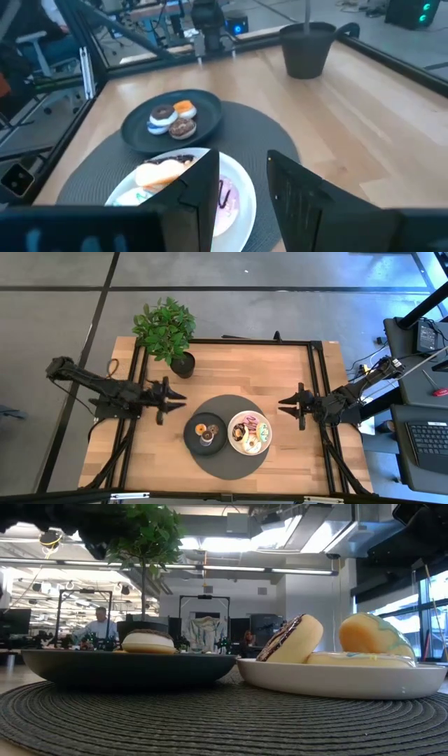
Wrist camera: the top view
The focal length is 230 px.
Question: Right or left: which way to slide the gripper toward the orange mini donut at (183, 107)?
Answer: Left

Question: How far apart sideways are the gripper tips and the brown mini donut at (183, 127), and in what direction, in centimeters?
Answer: 8.4 centimeters left

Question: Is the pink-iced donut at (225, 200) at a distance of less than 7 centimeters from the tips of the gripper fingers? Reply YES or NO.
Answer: NO

